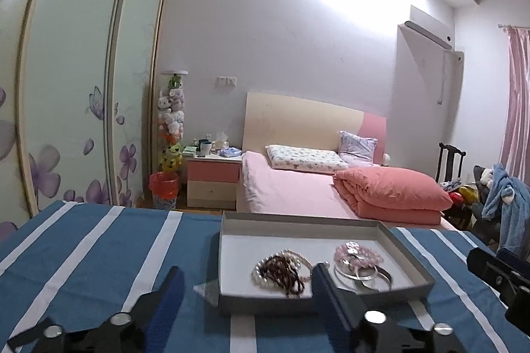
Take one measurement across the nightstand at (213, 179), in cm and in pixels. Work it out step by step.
Real size ≈ 46.0 cm
Edges: (212, 208), (214, 155)
Size in pixels = √((214 − 212)² + (208 − 155)²) = 53 px
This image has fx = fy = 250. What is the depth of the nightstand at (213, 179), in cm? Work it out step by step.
Distance = focal length × real size ÷ size in pixels = 250 × 46.0 ÷ 53 = 217.0 cm
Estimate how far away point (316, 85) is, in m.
2.097
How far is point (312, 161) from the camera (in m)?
1.897
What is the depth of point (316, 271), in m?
0.107
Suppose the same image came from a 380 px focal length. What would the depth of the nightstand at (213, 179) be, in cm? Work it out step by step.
Distance = focal length × real size ÷ size in pixels = 380 × 46.0 ÷ 53 = 329.8 cm
